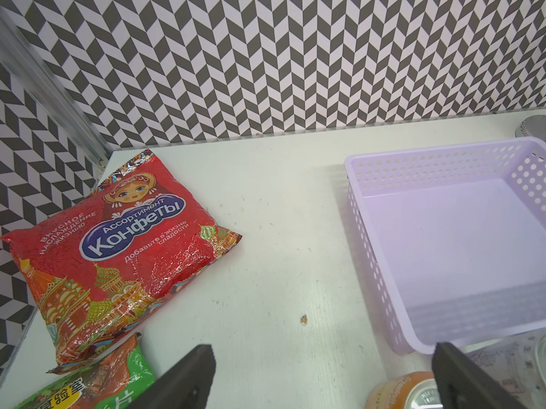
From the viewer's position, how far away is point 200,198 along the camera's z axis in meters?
0.436

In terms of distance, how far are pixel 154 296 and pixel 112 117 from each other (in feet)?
1.255

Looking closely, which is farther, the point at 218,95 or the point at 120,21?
the point at 218,95

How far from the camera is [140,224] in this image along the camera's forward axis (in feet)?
1.186

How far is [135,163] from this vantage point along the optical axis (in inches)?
18.82

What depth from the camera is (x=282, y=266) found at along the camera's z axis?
1.085ft

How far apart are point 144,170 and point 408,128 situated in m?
0.558

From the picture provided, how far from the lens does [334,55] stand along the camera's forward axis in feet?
1.467

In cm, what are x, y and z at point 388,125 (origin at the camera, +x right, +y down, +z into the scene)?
(27.9, -17.6, 52.0)

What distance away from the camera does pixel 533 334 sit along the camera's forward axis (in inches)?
4.91

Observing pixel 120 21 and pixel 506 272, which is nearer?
pixel 506 272

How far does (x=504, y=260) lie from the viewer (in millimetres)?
282

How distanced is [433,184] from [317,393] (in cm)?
36.2

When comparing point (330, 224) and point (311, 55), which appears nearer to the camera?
point (330, 224)

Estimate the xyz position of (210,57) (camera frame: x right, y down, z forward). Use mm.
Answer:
(-105, -244, 452)

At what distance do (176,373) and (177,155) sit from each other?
1.601ft

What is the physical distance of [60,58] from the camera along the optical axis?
0.456 m

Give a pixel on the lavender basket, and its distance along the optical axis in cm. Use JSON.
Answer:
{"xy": [475, 248], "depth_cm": 30.0}
